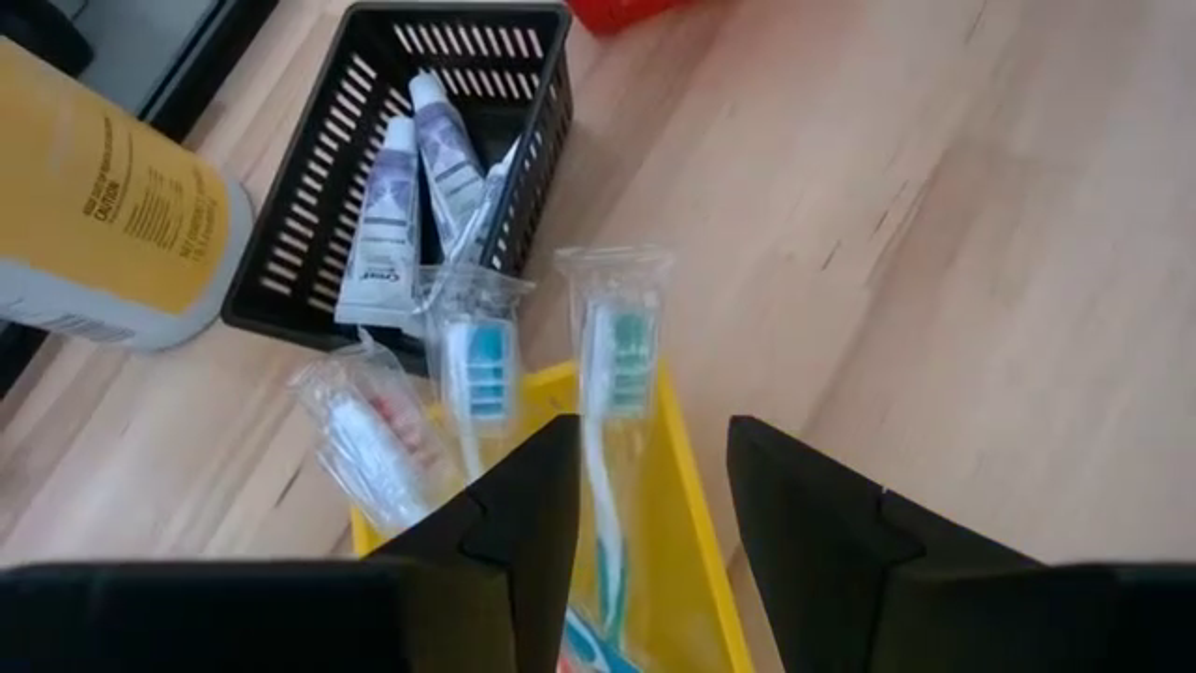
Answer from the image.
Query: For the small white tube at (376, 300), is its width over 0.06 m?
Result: No
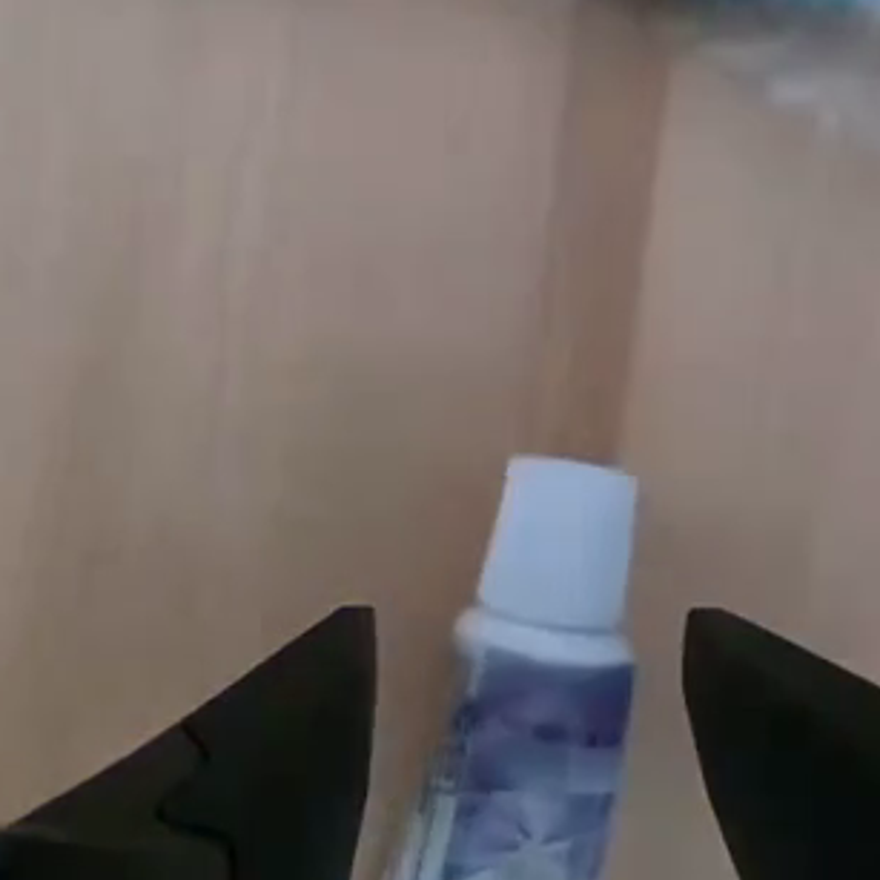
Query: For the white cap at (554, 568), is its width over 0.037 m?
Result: No
